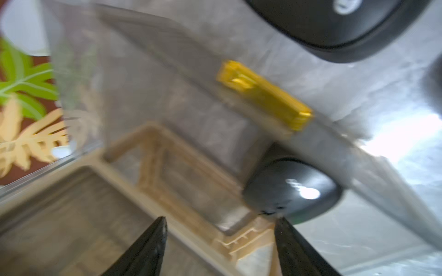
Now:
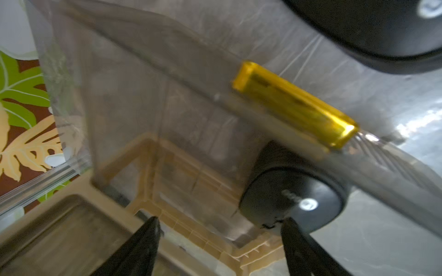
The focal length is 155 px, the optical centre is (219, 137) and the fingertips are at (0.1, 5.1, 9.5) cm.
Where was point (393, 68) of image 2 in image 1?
[336, 57]
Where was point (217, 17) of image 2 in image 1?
[199, 17]
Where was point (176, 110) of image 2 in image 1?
[175, 101]
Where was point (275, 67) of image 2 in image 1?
[248, 59]
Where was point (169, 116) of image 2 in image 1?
[169, 107]
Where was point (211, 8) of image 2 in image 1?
[193, 8]
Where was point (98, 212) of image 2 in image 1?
[107, 183]
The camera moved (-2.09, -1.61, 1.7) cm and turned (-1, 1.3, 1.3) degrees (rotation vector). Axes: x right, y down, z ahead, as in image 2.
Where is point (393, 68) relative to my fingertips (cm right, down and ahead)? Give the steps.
Match in image 1: (336, 57)
Lens distortion: small
With the camera's turn undone = (336, 57) rotated by (1, -1.3, -1.3) degrees = (330, 52)
Disparity in x = 330 − 393 = -63 px
Pixels from centre = 330 − 219 = 111 px
Depth = (focal length × move right − pixels from centre × move ahead) ÷ disparity = (155 × (-2.09) − 111 × 1.7) ÷ (-63) = (-323.95 − 188.7) ÷ (-63) = -512.65 ÷ (-63) = 8.1 cm
Right of the camera ≈ 9.1 cm
Down from the camera ≈ -3.4 cm
From the fingertips = (right, down, depth) − fingertips = (9.1, -3.4, 8.1) − (0.1, 5.1, 9.5) = (9.0, -8.5, -1.4) cm
Would closing now pinch that exact spot? no
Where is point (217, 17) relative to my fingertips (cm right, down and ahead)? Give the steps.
Match in image 1: (199, 17)
Lens distortion: small
With the camera's turn undone = (199, 17) rotated by (1, -1.3, -1.3) degrees = (192, 13)
Disparity in x = 192 − 217 = -25 px
Pixels from centre = 192 − 219 = -27 px
Depth = (focal length × move right − pixels from centre × move ahead) ÷ disparity = (155 × (-2.09) − (-27) × 1.7) ÷ (-25) = (-323.95 − (-45.9)) ÷ (-25) = -278.05 ÷ (-25) = 11.1 cm
Right of the camera ≈ -0.2 cm
Down from the camera ≈ -8.0 cm
From the fingertips = (right, down, depth) − fingertips = (-0.2, -8.0, 11.1) − (0.1, 5.1, 9.5) = (-0.3, -13.1, 1.6) cm
Would closing now pinch that exact spot? no
